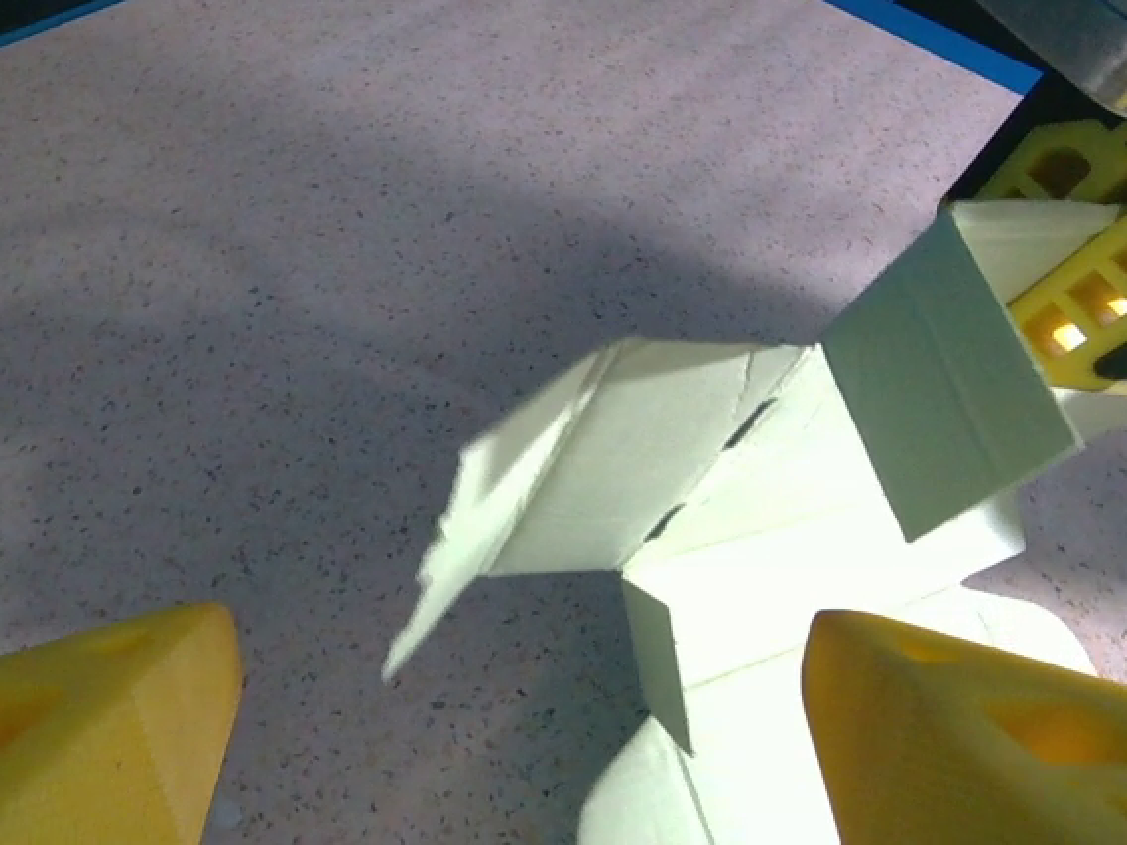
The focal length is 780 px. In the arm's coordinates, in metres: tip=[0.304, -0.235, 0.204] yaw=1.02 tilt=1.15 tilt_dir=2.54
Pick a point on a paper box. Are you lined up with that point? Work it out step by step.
Paper box: at (760, 486)
Going straight down, the gripper lands: below the image
Offset right in the image ~ 0.074 m
Offset up in the image ~ 0.074 m
Image right, in the arm's axes = (cos(yaw), sin(yaw)) = (cos(1.02), sin(1.02)) = (0.523, 0.852)
Image up, in the arm's axes = (-sin(yaw), cos(yaw)) = (-0.852, 0.523)
Move = offset right * image right + offset up * image up = 0.074 * (0.523, 0.852) + 0.074 * (-0.852, 0.523) = (-0.024, 0.102) m
Target = tip + move = (0.304, -0.235) + (-0.024, 0.102) = (0.280, -0.133) m
Distance to move = sqrt((-0.024)**2 + 0.102**2) = 0.105 m
Lined up (within 0.02 m)? 0.105 >= 0.02, so no
